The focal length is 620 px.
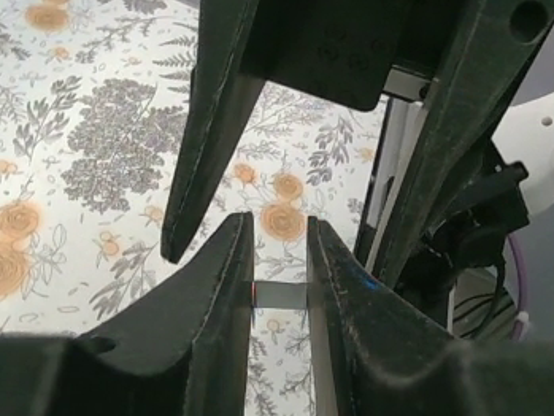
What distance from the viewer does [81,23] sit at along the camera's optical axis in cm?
59.5

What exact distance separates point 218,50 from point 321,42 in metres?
0.05

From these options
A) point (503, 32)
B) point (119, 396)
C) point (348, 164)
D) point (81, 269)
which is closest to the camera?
point (119, 396)

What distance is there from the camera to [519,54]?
5.36 inches

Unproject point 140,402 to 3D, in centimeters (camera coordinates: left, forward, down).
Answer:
(1.0, 4.7, 1.4)

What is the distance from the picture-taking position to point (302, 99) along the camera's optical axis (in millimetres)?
627

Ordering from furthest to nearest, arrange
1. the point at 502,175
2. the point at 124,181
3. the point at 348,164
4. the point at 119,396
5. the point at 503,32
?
the point at 348,164
the point at 124,181
the point at 502,175
the point at 503,32
the point at 119,396

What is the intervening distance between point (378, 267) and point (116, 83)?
463mm

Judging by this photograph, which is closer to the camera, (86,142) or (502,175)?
(502,175)

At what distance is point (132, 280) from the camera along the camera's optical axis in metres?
0.44

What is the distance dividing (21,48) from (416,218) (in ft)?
1.64

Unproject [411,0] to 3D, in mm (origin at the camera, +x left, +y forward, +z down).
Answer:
(-37, 166, -57)

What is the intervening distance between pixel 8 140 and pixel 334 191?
0.27 meters

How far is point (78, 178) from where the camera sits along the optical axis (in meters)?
0.48

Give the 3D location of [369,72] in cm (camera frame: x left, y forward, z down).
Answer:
(-2.8, 18.7, -4.1)

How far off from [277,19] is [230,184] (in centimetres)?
36.0

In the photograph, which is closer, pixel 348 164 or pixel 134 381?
pixel 134 381

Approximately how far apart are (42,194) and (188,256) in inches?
4.60

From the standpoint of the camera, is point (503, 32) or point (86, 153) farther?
point (86, 153)

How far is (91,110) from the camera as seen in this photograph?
52.8 cm

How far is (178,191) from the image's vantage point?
0.15 m

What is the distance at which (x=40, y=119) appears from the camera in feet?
1.65

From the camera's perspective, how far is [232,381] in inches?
3.58
